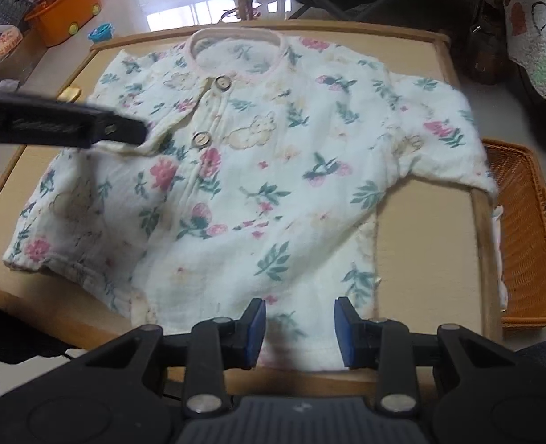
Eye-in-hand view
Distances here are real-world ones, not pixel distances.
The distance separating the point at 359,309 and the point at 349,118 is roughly 15.8 cm.
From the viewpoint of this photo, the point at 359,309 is 17.5 cm away.
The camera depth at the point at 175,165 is 25.3 cm.
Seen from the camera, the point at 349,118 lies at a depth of 25.8 cm.
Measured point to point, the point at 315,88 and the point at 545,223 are 54.5 cm apart.
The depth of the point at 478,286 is 18.2 cm.
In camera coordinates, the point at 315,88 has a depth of 27.6 cm.
